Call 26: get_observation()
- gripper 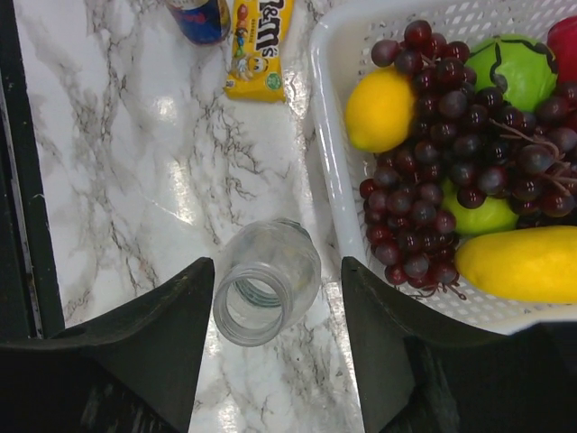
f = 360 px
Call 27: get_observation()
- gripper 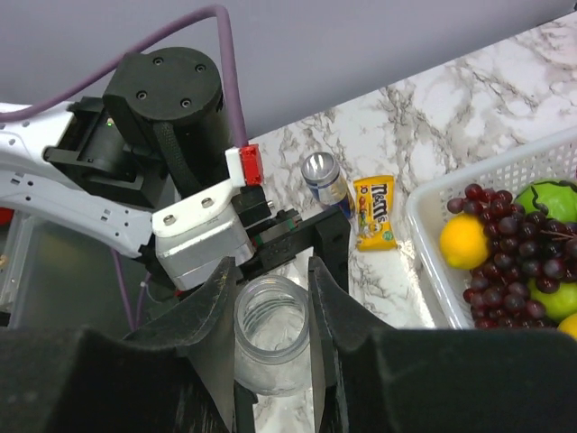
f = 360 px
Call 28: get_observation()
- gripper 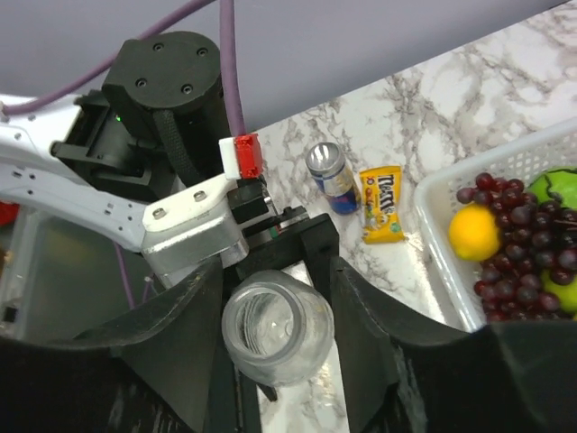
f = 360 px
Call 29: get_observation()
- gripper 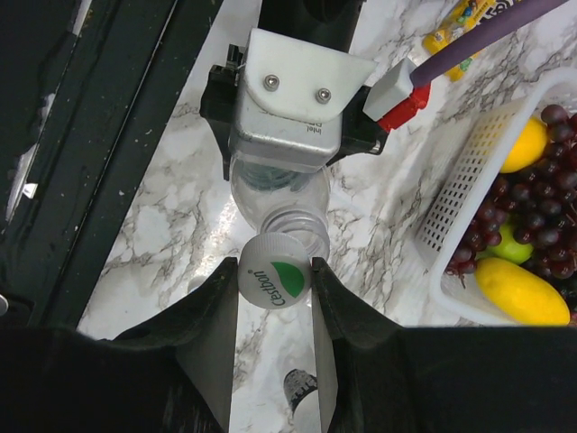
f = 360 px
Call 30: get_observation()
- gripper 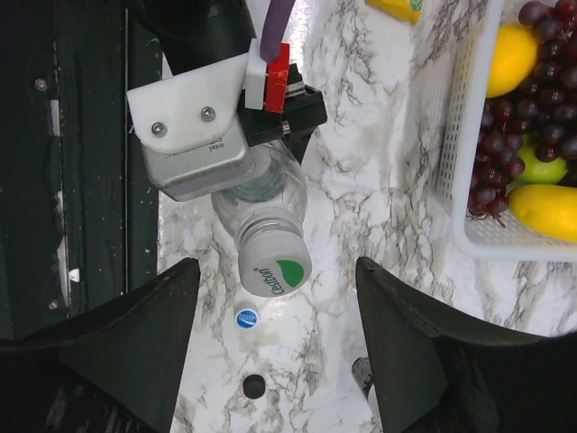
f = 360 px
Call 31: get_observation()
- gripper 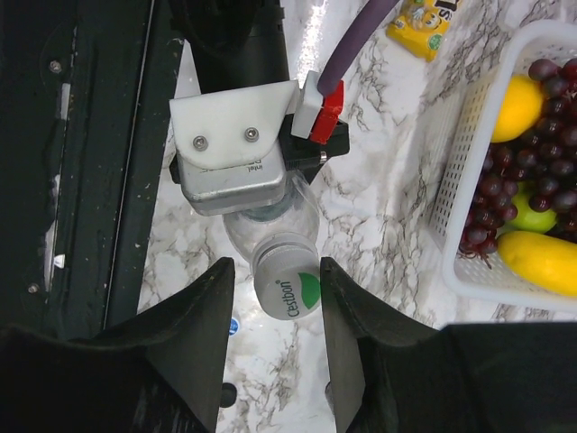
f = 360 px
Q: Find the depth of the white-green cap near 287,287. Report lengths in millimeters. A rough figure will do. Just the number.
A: 150
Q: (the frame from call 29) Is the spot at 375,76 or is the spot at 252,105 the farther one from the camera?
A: spot at 375,76
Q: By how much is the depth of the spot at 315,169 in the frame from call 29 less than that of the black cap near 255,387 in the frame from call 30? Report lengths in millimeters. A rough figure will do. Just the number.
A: 313
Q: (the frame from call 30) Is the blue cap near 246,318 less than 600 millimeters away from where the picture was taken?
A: Yes.
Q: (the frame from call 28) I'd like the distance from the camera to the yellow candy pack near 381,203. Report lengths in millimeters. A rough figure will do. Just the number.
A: 537
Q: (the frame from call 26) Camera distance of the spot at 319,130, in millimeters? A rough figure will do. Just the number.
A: 257
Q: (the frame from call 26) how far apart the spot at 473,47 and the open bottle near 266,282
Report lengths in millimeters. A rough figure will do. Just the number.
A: 292
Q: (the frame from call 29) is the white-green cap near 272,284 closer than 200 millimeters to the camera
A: Yes.
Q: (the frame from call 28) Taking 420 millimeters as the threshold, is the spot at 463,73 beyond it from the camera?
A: Yes.
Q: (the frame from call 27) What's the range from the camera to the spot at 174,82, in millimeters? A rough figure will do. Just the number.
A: 205
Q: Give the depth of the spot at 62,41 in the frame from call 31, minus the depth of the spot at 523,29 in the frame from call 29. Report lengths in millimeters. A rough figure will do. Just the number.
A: -75
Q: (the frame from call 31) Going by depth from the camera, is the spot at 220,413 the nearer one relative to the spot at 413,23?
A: No.
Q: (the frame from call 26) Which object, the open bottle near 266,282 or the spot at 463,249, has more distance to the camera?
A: spot at 463,249
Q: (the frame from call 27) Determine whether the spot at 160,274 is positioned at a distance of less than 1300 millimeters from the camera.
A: Yes.
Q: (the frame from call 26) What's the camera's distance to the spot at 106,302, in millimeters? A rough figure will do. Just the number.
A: 364
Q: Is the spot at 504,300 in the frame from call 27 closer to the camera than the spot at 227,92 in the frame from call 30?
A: No.
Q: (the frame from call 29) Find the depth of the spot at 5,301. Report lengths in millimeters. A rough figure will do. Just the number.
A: 368
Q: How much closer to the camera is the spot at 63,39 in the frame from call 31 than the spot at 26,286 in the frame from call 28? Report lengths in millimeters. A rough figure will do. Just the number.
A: 449
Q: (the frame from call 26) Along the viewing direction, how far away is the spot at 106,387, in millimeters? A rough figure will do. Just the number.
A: 62
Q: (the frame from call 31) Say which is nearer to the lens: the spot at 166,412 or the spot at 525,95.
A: spot at 166,412
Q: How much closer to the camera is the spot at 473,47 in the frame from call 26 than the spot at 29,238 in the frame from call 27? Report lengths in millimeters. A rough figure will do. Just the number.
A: 556
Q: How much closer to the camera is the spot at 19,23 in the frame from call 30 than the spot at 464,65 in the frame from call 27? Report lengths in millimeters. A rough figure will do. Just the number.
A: 306
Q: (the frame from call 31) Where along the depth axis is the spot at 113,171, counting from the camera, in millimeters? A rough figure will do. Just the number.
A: 382
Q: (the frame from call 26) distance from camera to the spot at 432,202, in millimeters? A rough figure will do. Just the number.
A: 291
